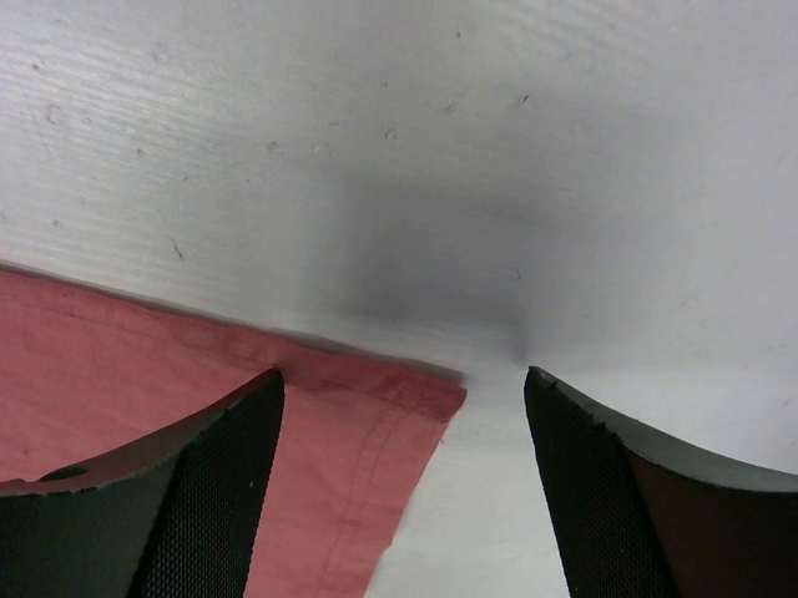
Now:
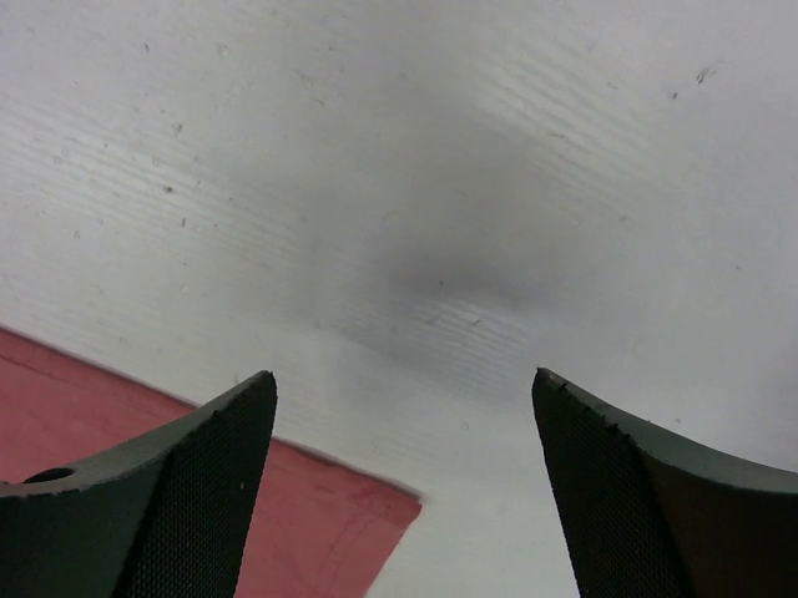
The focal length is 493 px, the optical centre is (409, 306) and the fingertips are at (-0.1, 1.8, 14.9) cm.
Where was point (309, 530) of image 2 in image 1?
[327, 437]
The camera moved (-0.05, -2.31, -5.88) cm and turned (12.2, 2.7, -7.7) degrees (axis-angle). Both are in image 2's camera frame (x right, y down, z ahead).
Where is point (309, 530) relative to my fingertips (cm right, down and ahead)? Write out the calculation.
Match in image 1: (327, 437)
Lens distortion: small
Without the rotation = (327, 437) rotated by (-12.2, -2.7, 7.7) degrees = (269, 544)
Parallax in x = 269 - 309 = -40 px
Pixels from centre = 269 - 409 = -140 px
Depth = (focal length * move right - pixels from centre * move ahead) / parallax = (493 * (-0.05) - (-140) * (-5.88)) / (-40) = (-24.65 - 823.2) / (-40) = -847.85 / (-40) = 21.2 cm
Right of the camera = (x - centre x) * depth / focal length = (309 - 409) * 21.2 / 493 = -4.3 cm
Down from the camera = (y - centre y) * depth / focal length = (530 - 306) * 21.2 / 493 = 9.6 cm
From the fingertips = (right, down, depth) - fingertips = (-4.3, 9.6, 21.2) - (-0.1, 1.8, 14.9) = (-4.2, 7.8, 6.3) cm
Between the fingers? no
